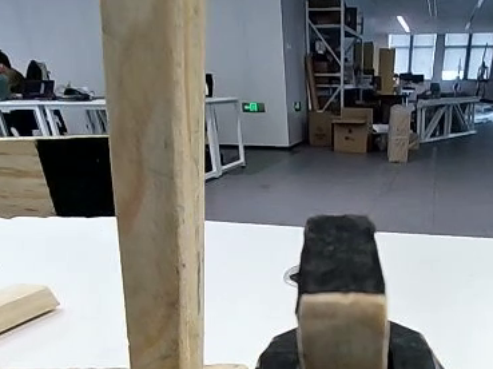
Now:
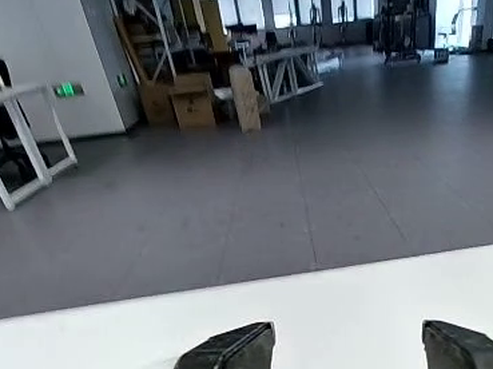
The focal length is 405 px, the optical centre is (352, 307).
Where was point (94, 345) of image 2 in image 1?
[259, 242]
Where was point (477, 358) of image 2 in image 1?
on the gripper
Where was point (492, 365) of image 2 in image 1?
on the gripper
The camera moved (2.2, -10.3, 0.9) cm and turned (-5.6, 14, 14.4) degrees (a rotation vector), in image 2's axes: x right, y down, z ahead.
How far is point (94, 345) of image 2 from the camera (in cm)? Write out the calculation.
Same point in image 1: (259, 242)
Lens distortion: small
Corrected for the turn = (259, 242) rotated by (5.6, -14, -14.4) degrees = (123, 234)
Parallax in y = 234 - 345 = -111 px
Pixels from centre = 234 - 307 = -73 px
Depth = (focal length × move down - pixels from centre × move ahead) / parallax = (405 × (-10.3) - (-73) × 0.9) / (-111) = (-4171.5 - (-65.7)) / (-111) = -4105.8 / (-111) = 37.0 cm
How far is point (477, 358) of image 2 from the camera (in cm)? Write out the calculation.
Same point in image 1: it moves with the camera, so can't triangulate
Estimated depth ≈ 7.1 cm
